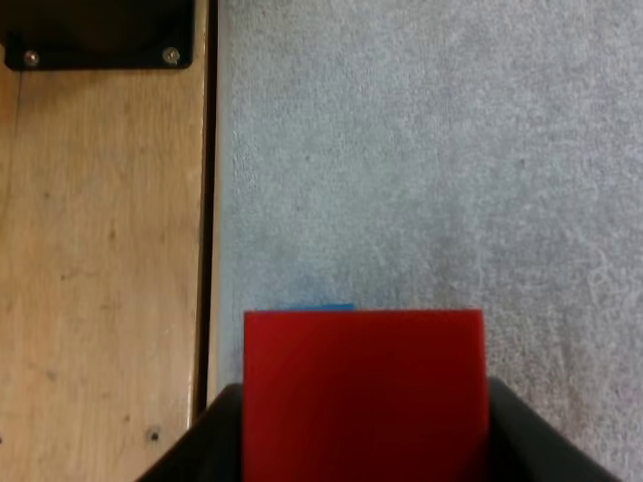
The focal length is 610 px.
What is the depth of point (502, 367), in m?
0.272
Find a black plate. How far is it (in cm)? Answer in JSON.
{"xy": [98, 35], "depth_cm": 28.7}
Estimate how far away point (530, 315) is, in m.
0.277
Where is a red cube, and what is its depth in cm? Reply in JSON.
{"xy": [364, 387], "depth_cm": 9.4}
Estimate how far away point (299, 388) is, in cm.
9.4
